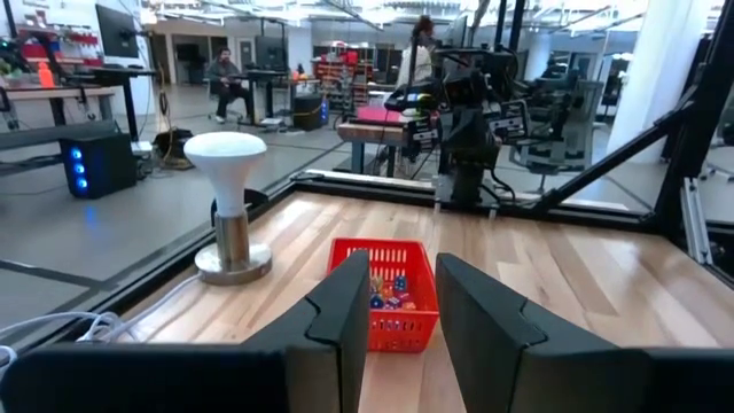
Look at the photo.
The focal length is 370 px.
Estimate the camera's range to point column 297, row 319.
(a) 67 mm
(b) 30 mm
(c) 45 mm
(a) 67 mm
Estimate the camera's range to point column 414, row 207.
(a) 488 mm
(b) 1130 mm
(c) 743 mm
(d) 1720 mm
(c) 743 mm
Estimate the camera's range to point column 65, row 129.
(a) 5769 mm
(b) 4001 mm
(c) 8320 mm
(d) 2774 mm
(d) 2774 mm
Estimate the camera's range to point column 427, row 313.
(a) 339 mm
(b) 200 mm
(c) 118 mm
(a) 339 mm
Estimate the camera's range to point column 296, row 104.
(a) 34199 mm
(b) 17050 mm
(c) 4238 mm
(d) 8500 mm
(c) 4238 mm
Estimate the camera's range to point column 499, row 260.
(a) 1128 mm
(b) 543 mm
(b) 543 mm
